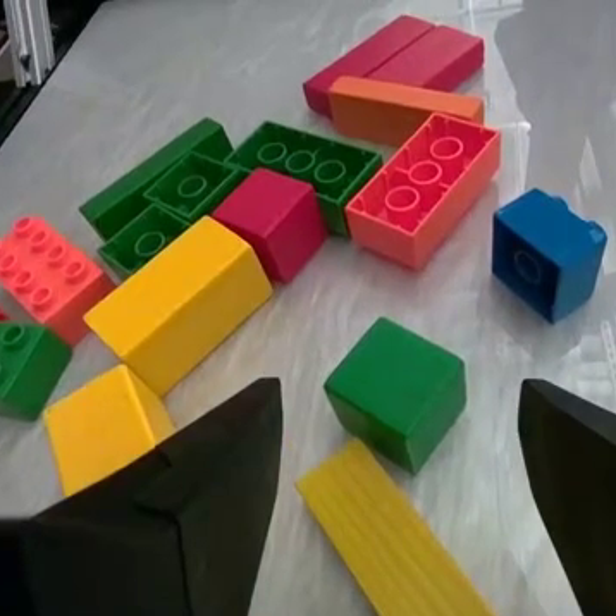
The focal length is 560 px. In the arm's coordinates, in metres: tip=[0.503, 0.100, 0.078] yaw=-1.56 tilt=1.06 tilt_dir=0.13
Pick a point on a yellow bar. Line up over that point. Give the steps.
Yellow bar: pixel (374, 515)
Where the gripper would land: (434, 527)
Offset right in the picture ~ -0.016 m
Offset up in the picture ~ 0.000 m
Picture right, in the arm's axes = (cos(yaw), sin(yaw)) = (cos(-1.56), sin(-1.56)) = (0.011, -1.000)
Picture up, in the arm's axes = (-sin(yaw), cos(yaw)) = (1.000, 0.011)
Move = offset right * picture right + offset up * picture up = -0.016 * (0.011, -1.000) + 0.000 * (1.000, 0.011) = (0.000, 0.016) m
Target = tip + move = (0.503, 0.100) + (0.000, 0.016) = (0.503, 0.116) m
Distance to move = sqrt(0.000**2 + 0.016**2) = 0.016 m
Lined up to begin with (within 0.02 m)? 0.016 < 0.02, so yes
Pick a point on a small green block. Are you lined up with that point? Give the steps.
Small green block: pixel (396, 394)
Where the gripper would land: (434, 527)
Offset right in the picture ~ -0.006 m
Offset up in the picture ~ 0.027 m
Picture right, in the arm's axes = (cos(yaw), sin(yaw)) = (cos(-1.56), sin(-1.56)) = (0.011, -1.000)
Picture up, in the arm's axes = (-sin(yaw), cos(yaw)) = (1.000, 0.011)
Move = offset right * picture right + offset up * picture up = -0.006 * (0.011, -1.000) + 0.027 * (1.000, 0.011) = (0.027, 0.006) m
Target = tip + move = (0.503, 0.100) + (0.027, 0.006) = (0.530, 0.106) m
Distance to move = sqrt(0.027**2 + 0.006**2) = 0.028 m
Lined up (within 0.02 m)? 0.028 >= 0.02, so no
